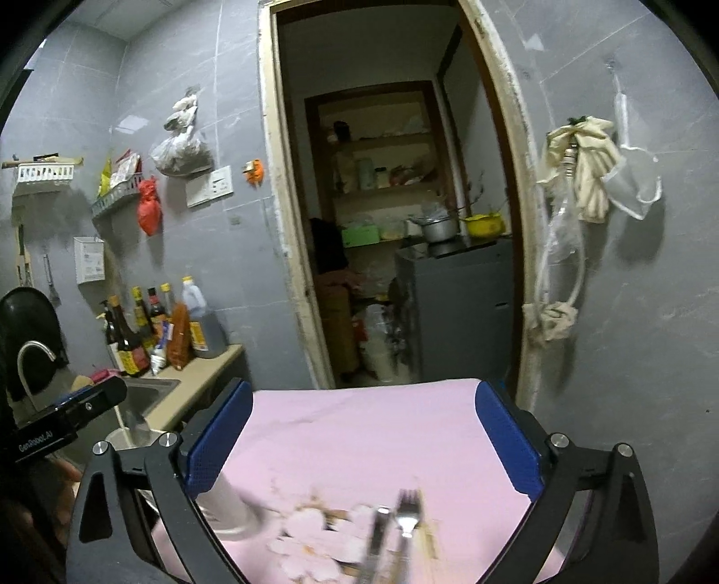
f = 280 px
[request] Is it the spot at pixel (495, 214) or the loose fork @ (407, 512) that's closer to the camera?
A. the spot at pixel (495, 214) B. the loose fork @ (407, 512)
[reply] B
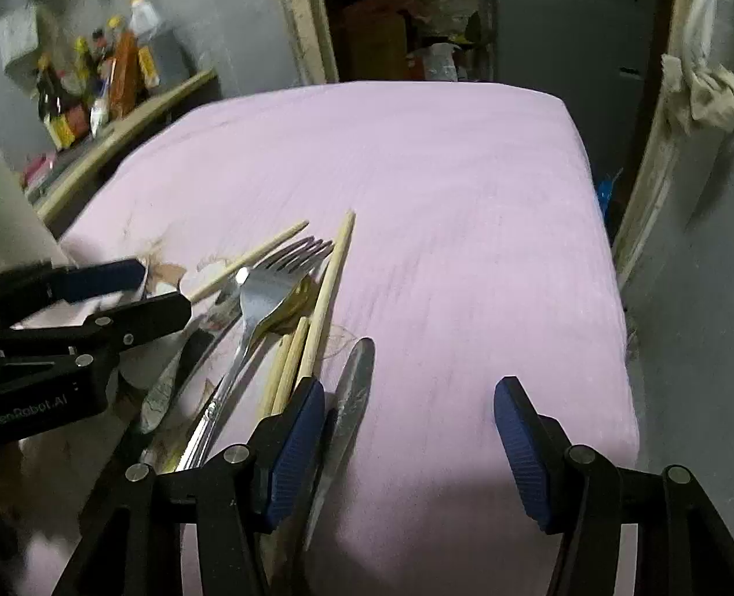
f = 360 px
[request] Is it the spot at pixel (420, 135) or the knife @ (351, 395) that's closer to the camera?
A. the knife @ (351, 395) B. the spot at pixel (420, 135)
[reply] A
